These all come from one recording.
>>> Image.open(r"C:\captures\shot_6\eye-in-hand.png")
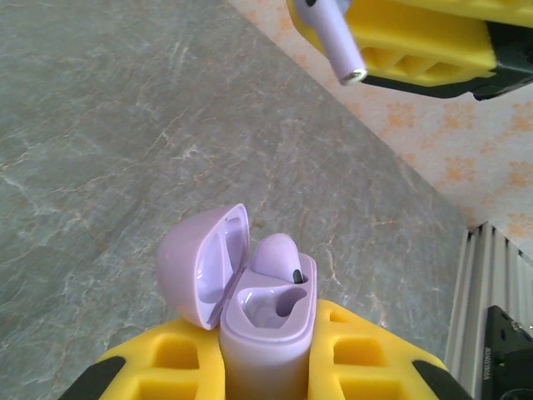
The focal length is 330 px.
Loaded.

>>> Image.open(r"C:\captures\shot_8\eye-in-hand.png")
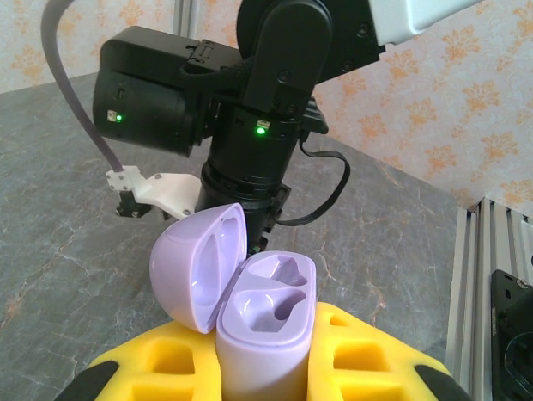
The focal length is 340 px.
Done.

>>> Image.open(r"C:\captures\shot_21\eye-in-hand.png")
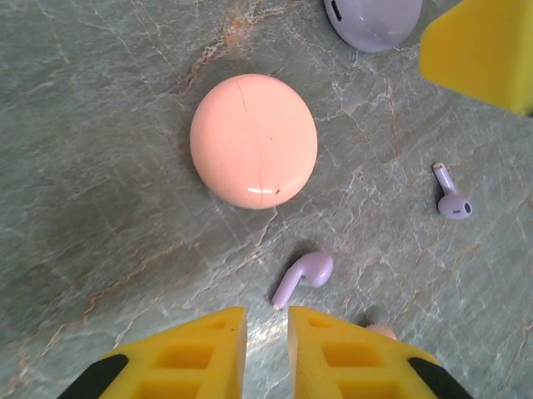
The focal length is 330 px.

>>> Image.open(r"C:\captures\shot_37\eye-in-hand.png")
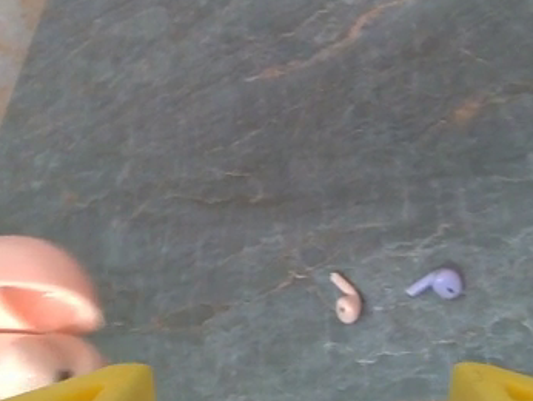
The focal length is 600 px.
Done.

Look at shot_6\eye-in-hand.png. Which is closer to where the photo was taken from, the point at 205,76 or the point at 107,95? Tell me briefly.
The point at 107,95, I think.
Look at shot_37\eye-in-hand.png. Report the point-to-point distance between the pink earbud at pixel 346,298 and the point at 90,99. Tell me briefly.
They're about 36.6cm apart.
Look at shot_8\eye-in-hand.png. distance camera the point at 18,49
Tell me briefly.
It's 51.1cm away.
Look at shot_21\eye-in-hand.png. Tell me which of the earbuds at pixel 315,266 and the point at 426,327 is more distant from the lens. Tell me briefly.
I think the point at 426,327.
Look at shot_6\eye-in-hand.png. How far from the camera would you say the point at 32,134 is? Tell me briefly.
The depth is 25.9cm.
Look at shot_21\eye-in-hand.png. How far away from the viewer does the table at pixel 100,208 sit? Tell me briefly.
It's roughly 11.1cm from the lens.
